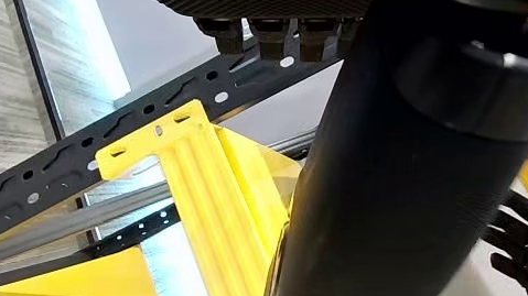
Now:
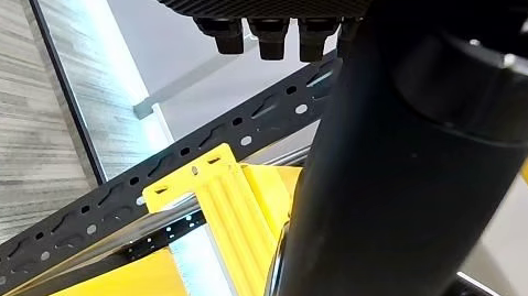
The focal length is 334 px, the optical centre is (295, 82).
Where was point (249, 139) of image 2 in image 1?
[225, 95]
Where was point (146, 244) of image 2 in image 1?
[115, 242]
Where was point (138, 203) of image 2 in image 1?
[90, 167]
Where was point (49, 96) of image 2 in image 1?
[21, 81]
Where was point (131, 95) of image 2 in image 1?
[112, 88]
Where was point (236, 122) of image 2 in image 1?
[211, 76]
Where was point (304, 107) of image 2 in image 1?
[290, 59]
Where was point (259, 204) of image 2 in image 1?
[232, 167]
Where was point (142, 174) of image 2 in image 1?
[97, 134]
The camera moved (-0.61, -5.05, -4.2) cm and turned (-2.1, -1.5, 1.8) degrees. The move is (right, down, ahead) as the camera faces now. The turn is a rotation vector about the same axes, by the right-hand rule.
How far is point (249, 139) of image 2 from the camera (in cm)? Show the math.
Match in image 1: (225, 95)
Lens distortion: small
With the camera's turn undone = (225, 95) rotated by (2.1, 1.5, -1.8) degrees = (234, 85)
Shift in y = 85 - 139 = -54 px
Pixels from centre = 85 - 82 = 3 px
Depth = (focal length * move down - pixels from centre * move ahead) / shift = (334 * (-5.05) - 3 * (-4.2)) / (-54) = (-1686.7 - (-12.6)) / (-54) = -1674.1 / (-54) = 31.0 cm
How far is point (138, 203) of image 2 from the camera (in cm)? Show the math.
Match in image 1: (90, 167)
Lens distortion: small
With the camera's turn undone = (90, 167) rotated by (2.1, 1.5, -1.8) degrees = (106, 159)
Shift in y = 159 - 203 = -44 px
Pixels from centre = 159 - 82 = 77 px
Depth = (focal length * move down - pixels from centre * move ahead) / shift = (334 * (-5.05) - 77 * (-4.2)) / (-44) = (-1686.7 - (-323.4)) / (-44) = -1363.3 / (-44) = 31.0 cm
